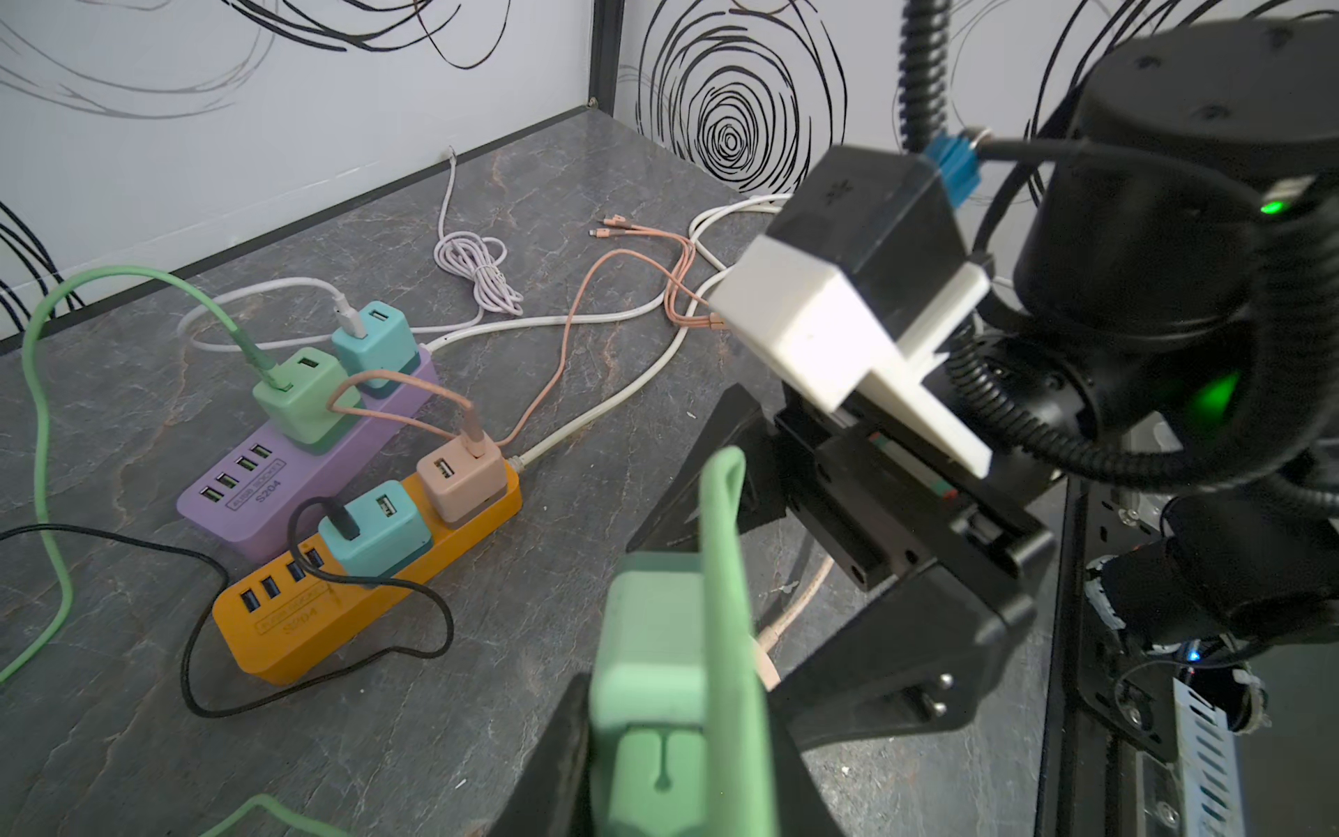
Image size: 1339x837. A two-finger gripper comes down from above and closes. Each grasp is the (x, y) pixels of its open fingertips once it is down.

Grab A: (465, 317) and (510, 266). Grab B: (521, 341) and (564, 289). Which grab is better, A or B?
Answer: A

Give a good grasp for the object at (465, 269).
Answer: [[461, 289], [510, 273]]

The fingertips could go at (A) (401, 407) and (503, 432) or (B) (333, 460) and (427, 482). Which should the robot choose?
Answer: A

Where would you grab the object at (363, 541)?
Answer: [[388, 446], [464, 386]]

